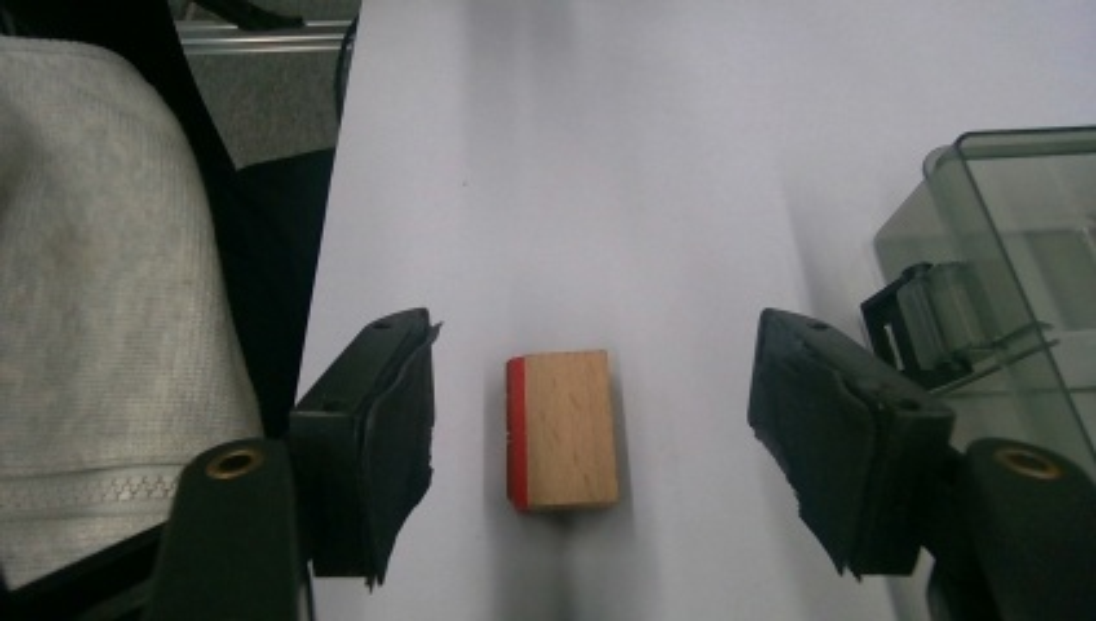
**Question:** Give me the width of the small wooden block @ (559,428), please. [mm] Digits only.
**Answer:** 24

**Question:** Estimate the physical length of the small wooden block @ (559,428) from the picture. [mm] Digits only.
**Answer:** 36

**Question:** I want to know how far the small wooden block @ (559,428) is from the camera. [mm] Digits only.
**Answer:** 130

